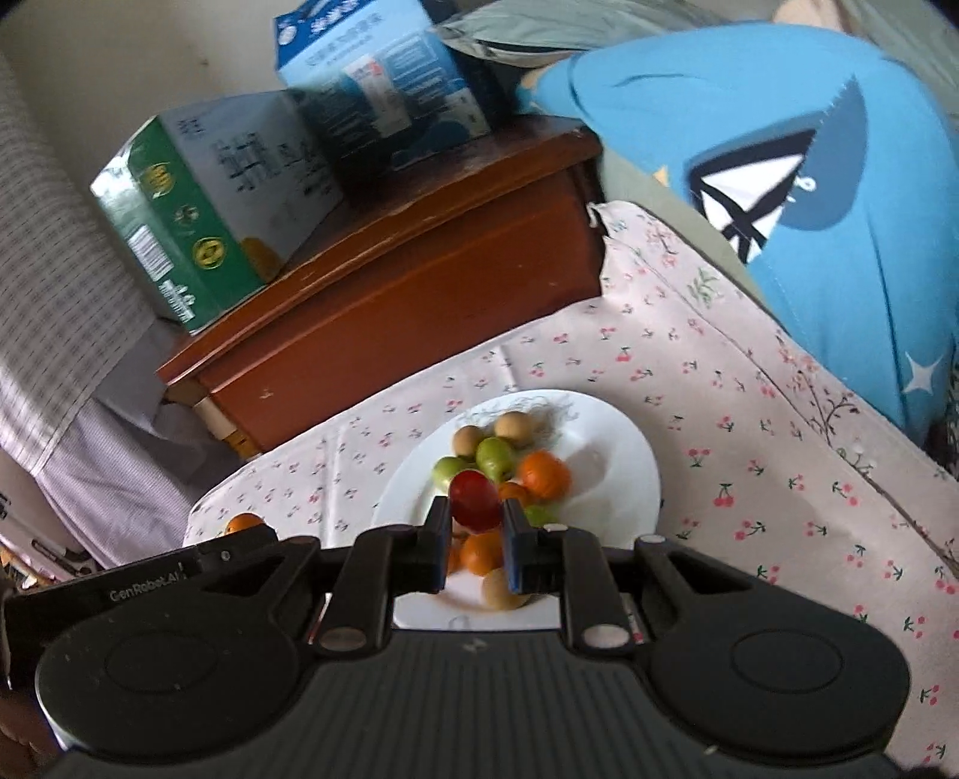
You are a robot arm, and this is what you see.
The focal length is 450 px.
grip width for the small orange seen at (x=544, y=474) (centimeters): 3
the green carton/the blue box farther from lens: blue box
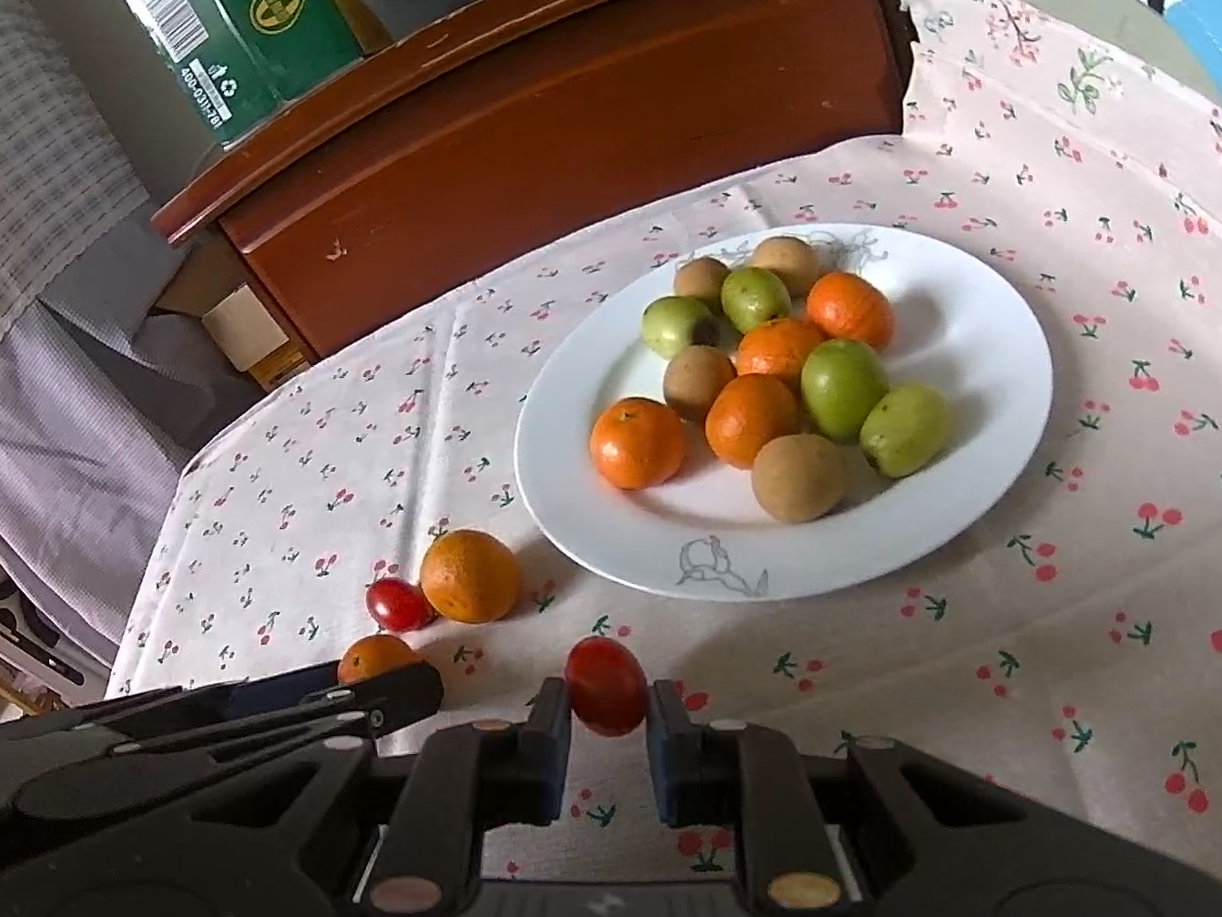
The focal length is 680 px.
the red cherry tomato seen at (x=605, y=681)/the green carton farther from lens: green carton
